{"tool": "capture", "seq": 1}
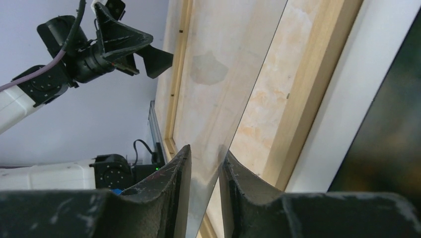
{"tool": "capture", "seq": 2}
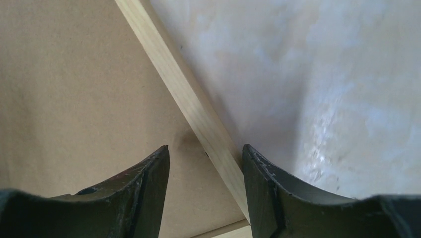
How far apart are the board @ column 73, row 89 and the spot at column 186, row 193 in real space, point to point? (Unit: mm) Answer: Best guess: 127 mm.
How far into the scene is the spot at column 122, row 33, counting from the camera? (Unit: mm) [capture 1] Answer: The camera is 346 mm from the spot at column 122, row 33.
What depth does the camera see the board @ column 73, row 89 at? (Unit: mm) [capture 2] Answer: About 180 mm from the camera.
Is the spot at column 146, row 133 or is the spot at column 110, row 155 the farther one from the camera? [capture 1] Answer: The spot at column 146, row 133 is the farther one.
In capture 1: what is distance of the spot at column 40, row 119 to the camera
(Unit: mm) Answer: Roughly 657 mm.
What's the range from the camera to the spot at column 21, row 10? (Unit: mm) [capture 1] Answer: Maybe 508 mm.
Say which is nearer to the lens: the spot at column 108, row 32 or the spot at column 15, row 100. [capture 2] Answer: The spot at column 108, row 32, by the look of it.
